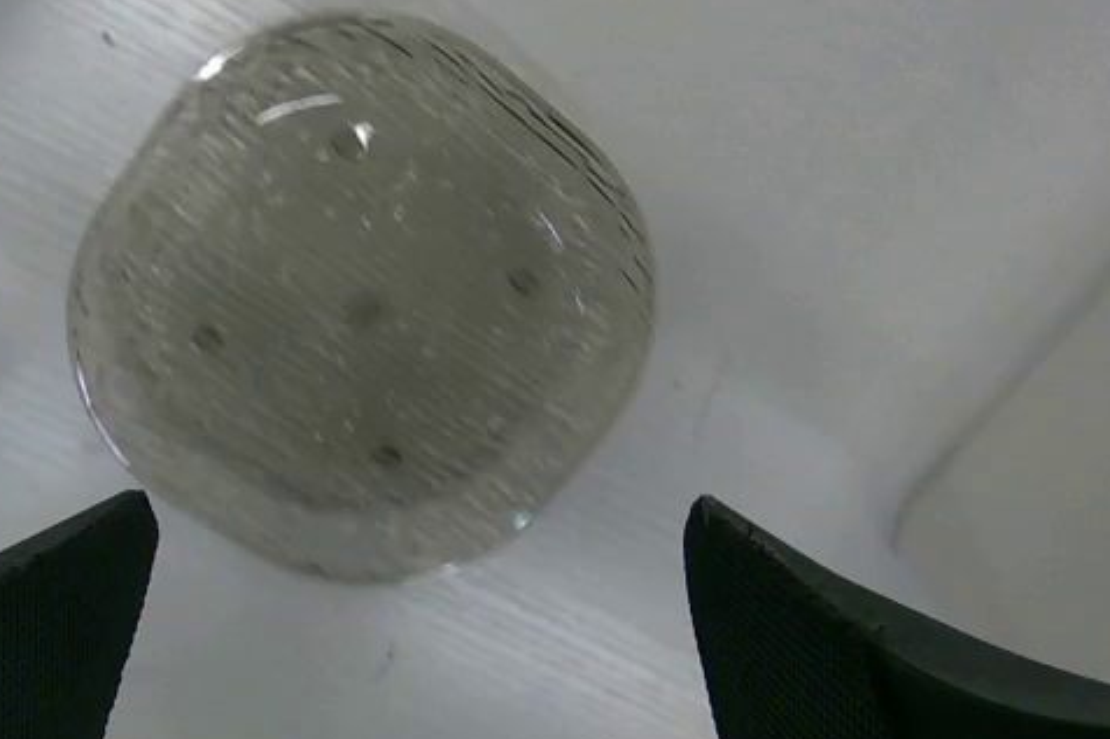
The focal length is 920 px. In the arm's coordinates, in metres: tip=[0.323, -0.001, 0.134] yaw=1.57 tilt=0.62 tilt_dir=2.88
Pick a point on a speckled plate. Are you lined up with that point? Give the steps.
Speckled plate: at (362, 297)
Spot straight below the gripper: (355, 349)
Offset right in the image ≈ 0.002 m
Offset up in the image ≈ 0.015 m
Image right, in the arm's axes = (cos(yaw), sin(yaw)) = (cos(1.57), sin(1.57)) = (0.001, 1.000)
Image up, in the arm's axes = (-sin(yaw), cos(yaw)) = (-1.000, 0.001)
Move = offset right * image right + offset up * image up = 0.002 * (0.001, 1.000) + 0.015 * (-1.000, 0.001) = (-0.015, 0.002) m
Target = tip + move = (0.323, -0.001) + (-0.015, 0.002) = (0.308, 0.001) m
Length of the move = sqrt((-0.015)^2 + 0.002^2) = 0.015 m
Lined up (within 0.02 m)? 0.015 < 0.02, so yes
